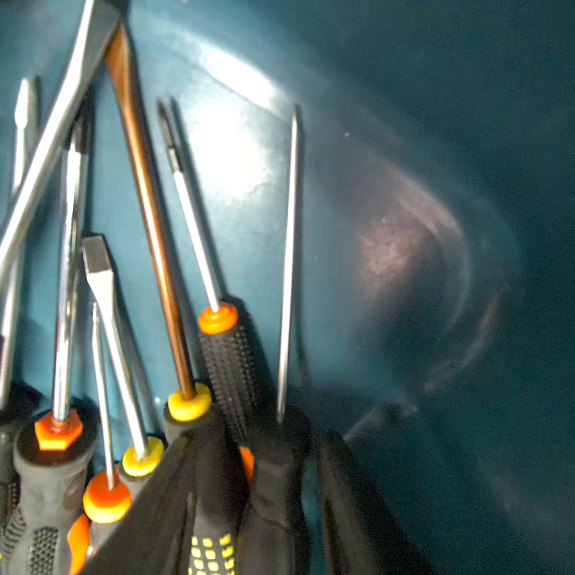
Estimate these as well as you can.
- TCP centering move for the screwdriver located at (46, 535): 3 inches left; 1 inch down
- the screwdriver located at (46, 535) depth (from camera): 4 inches
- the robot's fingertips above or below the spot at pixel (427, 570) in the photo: above
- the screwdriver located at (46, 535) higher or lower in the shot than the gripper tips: lower
